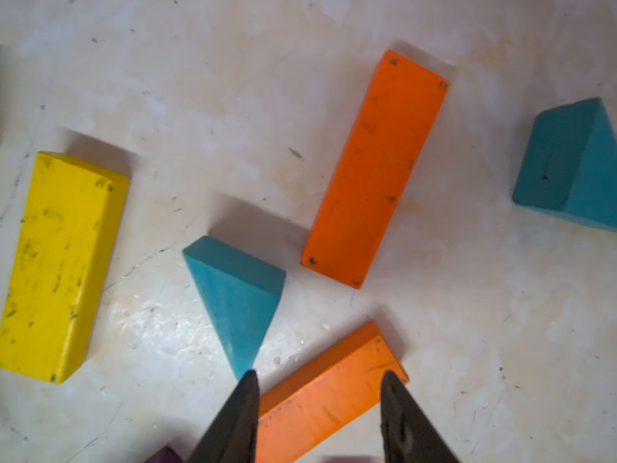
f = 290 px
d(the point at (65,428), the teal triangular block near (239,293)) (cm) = 12
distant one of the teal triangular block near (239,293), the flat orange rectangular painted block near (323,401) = flat orange rectangular painted block
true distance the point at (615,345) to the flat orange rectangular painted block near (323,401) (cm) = 16
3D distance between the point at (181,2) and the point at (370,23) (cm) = 8
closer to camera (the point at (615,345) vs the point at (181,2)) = point at (181,2)
